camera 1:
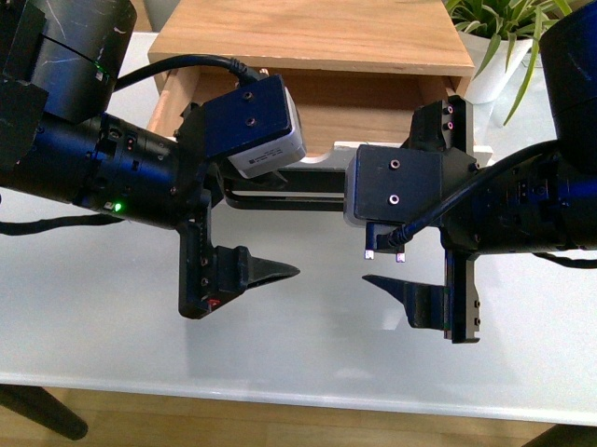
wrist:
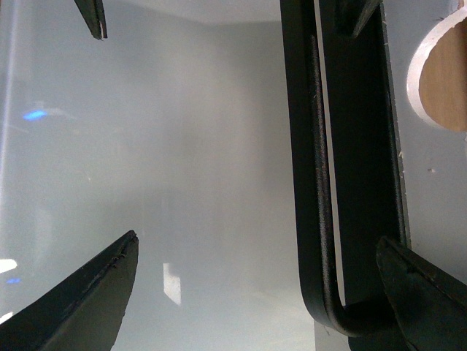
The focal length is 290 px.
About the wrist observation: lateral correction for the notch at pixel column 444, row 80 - Right by 15.0 centimeters
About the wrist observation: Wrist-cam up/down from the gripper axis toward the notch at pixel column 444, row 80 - Up
